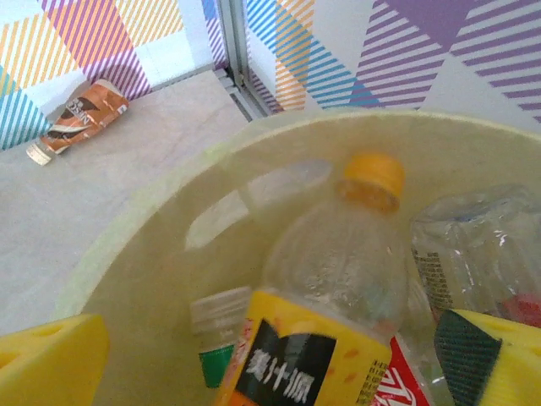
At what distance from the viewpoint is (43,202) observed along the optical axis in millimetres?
486

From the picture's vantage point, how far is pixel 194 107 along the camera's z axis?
1.861ft

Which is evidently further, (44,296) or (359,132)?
(44,296)

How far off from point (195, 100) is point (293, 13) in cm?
23.3

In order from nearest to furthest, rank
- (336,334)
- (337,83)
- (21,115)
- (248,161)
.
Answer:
(336,334) → (248,161) → (337,83) → (21,115)

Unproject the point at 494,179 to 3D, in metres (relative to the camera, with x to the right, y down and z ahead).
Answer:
(0.116, -0.012, 0.167)

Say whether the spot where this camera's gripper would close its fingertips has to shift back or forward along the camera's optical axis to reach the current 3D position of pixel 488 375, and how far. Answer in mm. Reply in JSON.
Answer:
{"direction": "back", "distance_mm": 20}

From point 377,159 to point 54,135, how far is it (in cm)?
51.0

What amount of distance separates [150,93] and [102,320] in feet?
1.870

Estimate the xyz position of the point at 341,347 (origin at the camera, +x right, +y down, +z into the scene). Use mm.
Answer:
(26, 50, 117)

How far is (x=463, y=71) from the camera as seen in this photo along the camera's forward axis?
0.798 feet

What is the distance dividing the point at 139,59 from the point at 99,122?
0.412ft

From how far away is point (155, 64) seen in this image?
567 mm

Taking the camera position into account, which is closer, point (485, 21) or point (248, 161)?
point (248, 161)

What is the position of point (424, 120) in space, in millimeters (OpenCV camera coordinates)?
(75, -40, 156)

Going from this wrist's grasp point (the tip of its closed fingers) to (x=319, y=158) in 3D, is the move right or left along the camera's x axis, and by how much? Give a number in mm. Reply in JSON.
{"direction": "right", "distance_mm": 25}

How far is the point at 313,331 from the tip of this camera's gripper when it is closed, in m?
0.030

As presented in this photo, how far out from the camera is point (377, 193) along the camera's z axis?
0.154 m

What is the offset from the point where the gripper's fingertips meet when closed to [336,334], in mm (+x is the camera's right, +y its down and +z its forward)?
(23, 11, 25)

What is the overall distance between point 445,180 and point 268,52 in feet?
1.416

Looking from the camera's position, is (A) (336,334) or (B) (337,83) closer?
(A) (336,334)

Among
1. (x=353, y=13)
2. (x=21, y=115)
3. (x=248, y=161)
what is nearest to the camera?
(x=248, y=161)

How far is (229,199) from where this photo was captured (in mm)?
165

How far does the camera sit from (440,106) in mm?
276

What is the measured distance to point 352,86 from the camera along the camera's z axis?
0.375 meters

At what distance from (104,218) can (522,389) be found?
0.494 meters

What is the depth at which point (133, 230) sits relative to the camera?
0.422 feet
